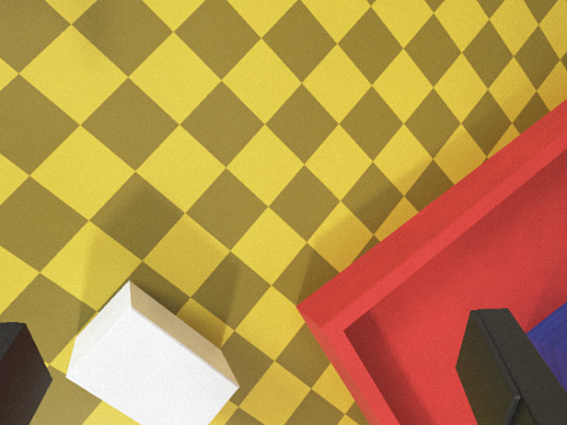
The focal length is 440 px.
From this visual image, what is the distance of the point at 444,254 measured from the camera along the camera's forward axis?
0.783 ft

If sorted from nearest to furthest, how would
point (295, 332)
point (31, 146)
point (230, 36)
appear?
point (31, 146) < point (230, 36) < point (295, 332)

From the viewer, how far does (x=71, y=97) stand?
6.74 inches

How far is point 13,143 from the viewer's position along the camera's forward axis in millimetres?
167

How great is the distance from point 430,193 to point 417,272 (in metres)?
0.044

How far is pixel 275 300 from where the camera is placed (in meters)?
0.210

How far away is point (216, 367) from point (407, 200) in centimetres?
12.9

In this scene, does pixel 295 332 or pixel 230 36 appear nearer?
pixel 230 36

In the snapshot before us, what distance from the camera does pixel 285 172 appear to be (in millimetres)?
205

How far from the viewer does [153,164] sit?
184 mm

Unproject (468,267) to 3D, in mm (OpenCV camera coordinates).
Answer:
(106, 31, 246)

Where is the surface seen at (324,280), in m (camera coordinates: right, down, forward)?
(0.021, 0.034, 0.218)

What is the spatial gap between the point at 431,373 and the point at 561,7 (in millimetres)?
230

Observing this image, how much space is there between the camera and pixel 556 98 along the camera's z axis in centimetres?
26.0

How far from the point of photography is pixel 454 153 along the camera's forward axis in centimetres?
23.7

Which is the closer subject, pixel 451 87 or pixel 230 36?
pixel 230 36

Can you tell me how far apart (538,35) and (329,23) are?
136 millimetres
